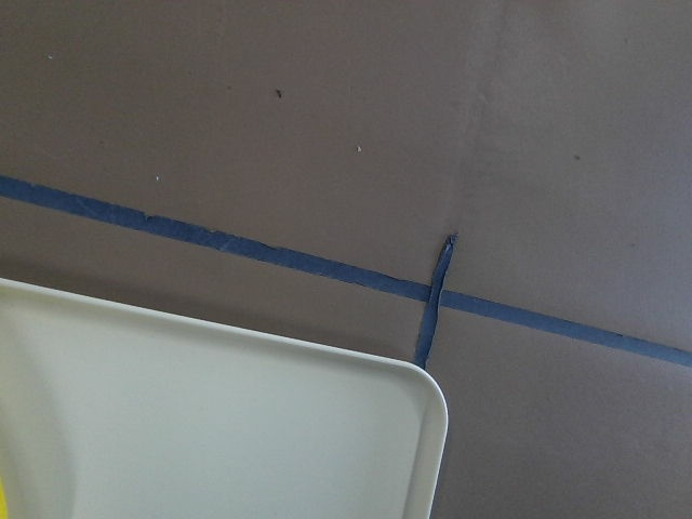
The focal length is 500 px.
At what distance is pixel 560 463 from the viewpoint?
12.61 inches

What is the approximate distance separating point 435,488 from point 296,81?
0.813 feet

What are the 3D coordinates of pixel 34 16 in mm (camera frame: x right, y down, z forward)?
(-155, -122, 247)

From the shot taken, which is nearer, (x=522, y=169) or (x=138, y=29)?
(x=138, y=29)

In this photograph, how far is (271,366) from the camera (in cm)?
27.2

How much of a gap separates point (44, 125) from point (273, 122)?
0.113 metres

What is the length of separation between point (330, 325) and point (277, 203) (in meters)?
0.074

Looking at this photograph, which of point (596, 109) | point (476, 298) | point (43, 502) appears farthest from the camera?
point (596, 109)

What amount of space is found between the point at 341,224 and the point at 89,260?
13.2 centimetres

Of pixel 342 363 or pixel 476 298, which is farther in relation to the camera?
pixel 476 298

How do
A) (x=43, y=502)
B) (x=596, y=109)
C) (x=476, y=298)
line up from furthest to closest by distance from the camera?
1. (x=596, y=109)
2. (x=476, y=298)
3. (x=43, y=502)

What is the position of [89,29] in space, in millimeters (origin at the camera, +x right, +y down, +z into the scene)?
(-130, -118, 254)

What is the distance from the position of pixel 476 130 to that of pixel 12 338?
276 mm

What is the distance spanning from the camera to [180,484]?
0.847ft

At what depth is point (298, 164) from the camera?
280mm

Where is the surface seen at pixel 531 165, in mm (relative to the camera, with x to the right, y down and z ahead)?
(117, -61, 319)

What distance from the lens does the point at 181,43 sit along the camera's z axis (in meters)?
0.265

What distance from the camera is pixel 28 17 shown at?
247 millimetres

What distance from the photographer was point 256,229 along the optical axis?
27.3cm

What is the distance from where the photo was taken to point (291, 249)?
278 mm

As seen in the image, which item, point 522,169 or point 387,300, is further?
point 522,169

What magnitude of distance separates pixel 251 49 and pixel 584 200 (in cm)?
22.8

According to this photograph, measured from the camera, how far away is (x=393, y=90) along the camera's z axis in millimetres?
296
